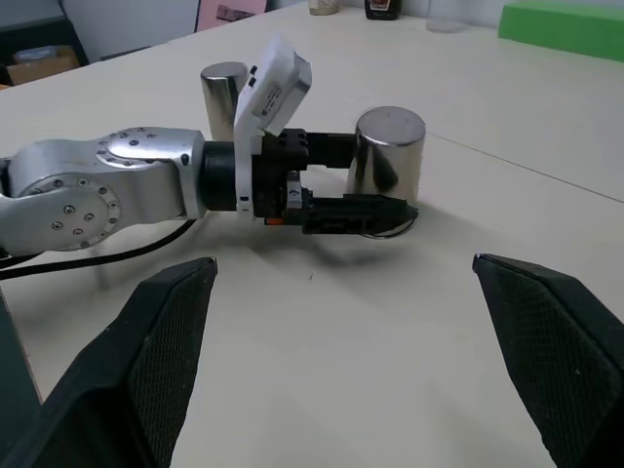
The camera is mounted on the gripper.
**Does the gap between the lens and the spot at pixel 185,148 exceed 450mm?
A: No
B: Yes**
A

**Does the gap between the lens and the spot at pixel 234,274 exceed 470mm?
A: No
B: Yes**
A

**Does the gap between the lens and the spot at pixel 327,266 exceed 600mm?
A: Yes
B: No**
B

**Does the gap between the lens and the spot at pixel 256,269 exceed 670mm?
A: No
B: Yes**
A

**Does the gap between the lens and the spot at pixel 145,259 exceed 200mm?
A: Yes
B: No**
A

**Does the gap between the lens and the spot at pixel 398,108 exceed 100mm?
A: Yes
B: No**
A

